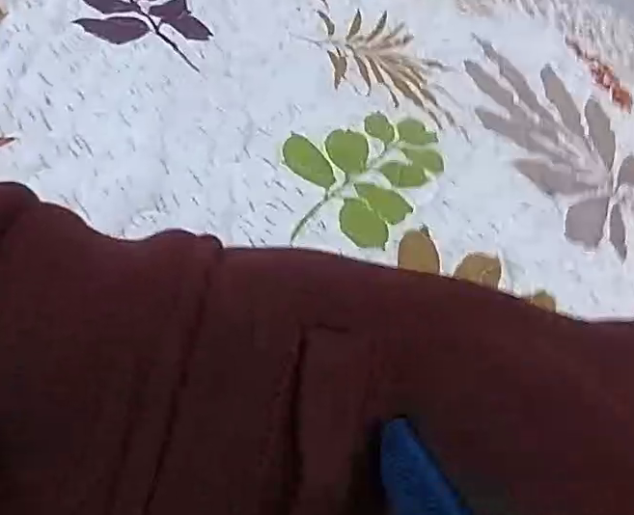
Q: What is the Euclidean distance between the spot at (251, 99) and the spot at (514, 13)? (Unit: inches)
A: 12.7
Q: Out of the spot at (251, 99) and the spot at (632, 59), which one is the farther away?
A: spot at (632, 59)
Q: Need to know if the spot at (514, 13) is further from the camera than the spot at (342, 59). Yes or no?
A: Yes.
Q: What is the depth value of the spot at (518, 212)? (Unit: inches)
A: 10.6
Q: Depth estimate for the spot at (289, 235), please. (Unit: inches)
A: 7.8
